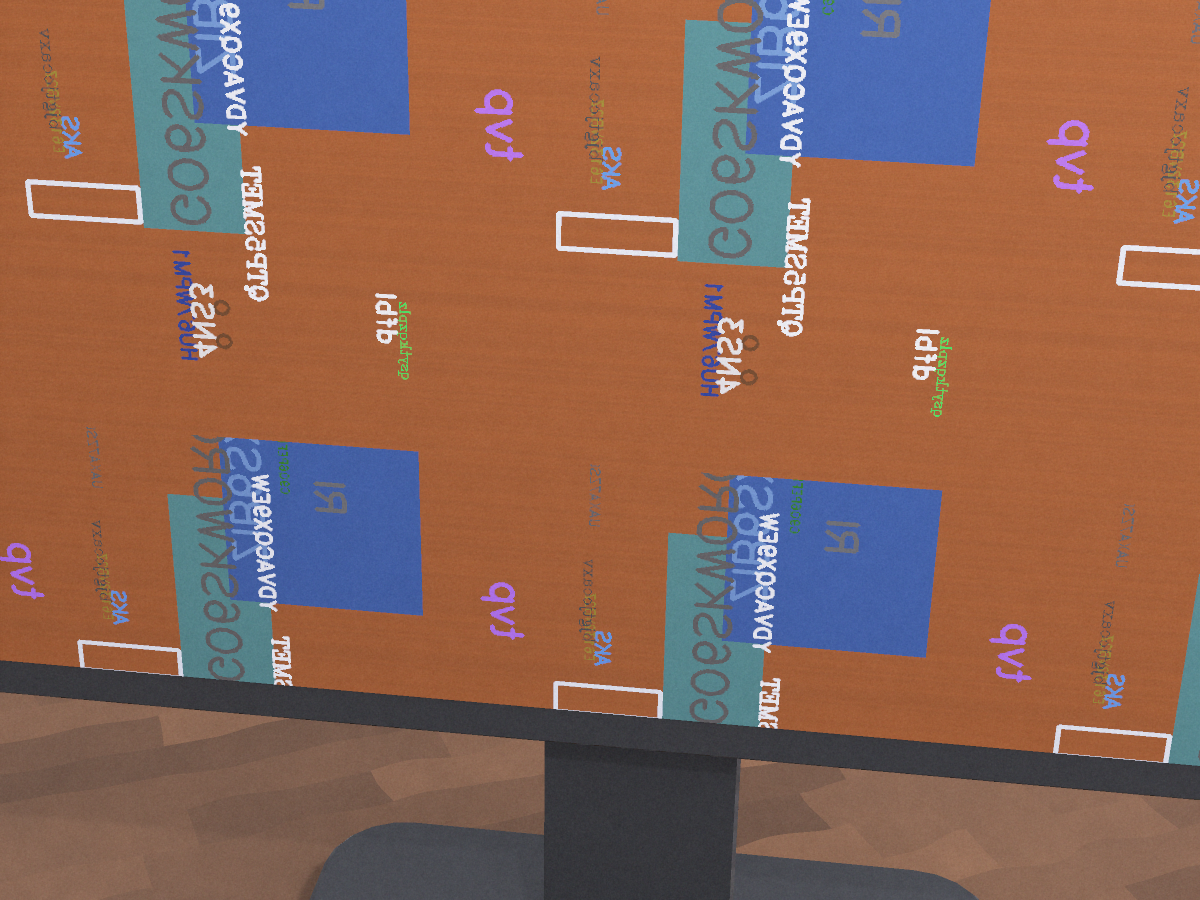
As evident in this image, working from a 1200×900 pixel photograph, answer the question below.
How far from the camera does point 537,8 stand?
48.3 centimetres

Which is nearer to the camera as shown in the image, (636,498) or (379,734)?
(636,498)

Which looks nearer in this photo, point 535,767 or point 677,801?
point 677,801

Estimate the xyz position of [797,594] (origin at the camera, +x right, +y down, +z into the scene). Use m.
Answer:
(0.052, 0.038, 0.543)

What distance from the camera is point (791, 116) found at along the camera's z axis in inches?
19.15

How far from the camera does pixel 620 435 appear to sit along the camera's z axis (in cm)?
52.9

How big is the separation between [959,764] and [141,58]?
28.3 centimetres

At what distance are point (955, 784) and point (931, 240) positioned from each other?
30.6 cm

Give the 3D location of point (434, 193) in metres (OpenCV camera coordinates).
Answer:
(-0.041, -0.063, 0.507)

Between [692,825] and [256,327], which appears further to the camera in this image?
[692,825]

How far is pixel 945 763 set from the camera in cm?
56.0

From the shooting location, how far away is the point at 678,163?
0.49 m

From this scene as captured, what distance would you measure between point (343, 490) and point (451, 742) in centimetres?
23.7

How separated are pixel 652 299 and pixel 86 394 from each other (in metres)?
0.15

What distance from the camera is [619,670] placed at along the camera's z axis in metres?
0.56

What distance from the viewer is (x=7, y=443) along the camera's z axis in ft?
1.82

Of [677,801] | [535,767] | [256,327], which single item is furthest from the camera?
[535,767]

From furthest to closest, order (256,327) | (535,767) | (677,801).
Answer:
(535,767) → (677,801) → (256,327)

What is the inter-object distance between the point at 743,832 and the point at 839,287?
27.4 cm

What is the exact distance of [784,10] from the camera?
47.6cm

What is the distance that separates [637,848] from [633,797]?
0.71 inches

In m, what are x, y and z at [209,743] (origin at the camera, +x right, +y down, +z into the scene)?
(-0.144, 0.108, 0.760)

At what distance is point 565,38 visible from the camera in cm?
48.6
